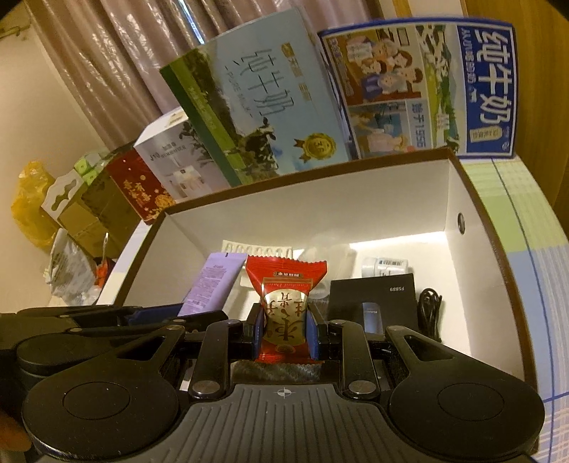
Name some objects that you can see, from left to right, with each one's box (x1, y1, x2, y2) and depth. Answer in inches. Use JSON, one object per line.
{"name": "red box", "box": [106, 142, 175, 224], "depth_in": 18.8}
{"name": "white open box", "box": [117, 149, 535, 384], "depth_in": 10.1}
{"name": "white product box", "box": [134, 107, 230, 202], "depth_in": 15.1}
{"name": "purple tube", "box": [178, 252, 248, 316], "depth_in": 7.6}
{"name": "white blister pack", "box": [222, 240, 293, 288], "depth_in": 11.9}
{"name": "black box", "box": [327, 274, 418, 334], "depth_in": 8.4}
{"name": "white bottle", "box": [361, 256, 409, 277], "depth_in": 10.2}
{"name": "black coiled cable", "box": [417, 288, 442, 342], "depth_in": 8.6}

